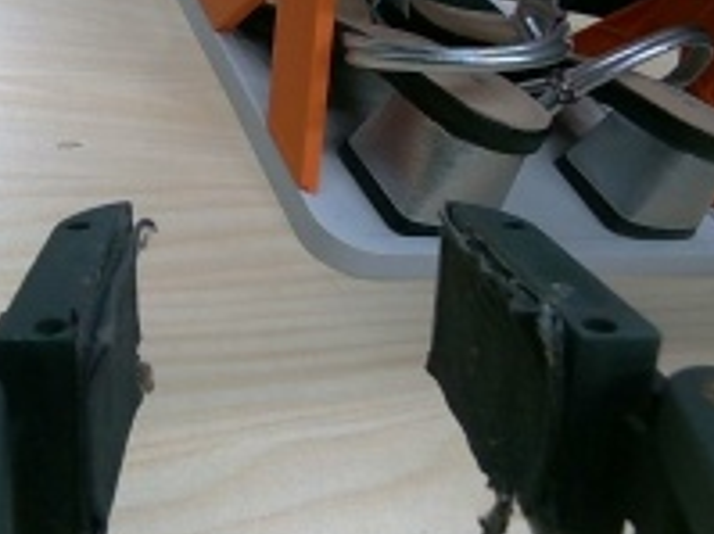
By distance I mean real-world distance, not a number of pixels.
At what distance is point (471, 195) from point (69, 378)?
0.742 feet

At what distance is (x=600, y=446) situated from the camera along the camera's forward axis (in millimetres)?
80

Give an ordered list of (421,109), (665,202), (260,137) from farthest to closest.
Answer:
(665,202) → (260,137) → (421,109)

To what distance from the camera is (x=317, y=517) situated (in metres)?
0.202

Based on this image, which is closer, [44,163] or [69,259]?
[69,259]

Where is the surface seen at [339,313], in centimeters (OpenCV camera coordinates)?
(-0.7, 1.5, 26.0)

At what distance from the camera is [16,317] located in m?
0.073

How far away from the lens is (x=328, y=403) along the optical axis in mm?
231

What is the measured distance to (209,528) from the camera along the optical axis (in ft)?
0.612

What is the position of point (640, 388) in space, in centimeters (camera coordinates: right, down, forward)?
(2.6, 1.1, 7.9)

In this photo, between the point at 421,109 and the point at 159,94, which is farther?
the point at 159,94

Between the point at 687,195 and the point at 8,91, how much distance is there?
27.7cm

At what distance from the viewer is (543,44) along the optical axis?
0.250 metres

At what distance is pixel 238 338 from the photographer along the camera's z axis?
23.2 centimetres

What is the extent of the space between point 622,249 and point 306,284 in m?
0.152

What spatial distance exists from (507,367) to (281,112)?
21.6cm

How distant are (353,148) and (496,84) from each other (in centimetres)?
5.7

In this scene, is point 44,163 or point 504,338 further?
point 44,163

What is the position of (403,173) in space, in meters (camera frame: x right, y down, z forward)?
(0.016, -0.034, 0.285)

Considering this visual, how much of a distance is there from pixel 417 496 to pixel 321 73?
14.3 cm

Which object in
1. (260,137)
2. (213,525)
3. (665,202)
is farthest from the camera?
(665,202)

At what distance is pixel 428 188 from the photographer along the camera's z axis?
0.926ft

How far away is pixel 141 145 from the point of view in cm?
27.8
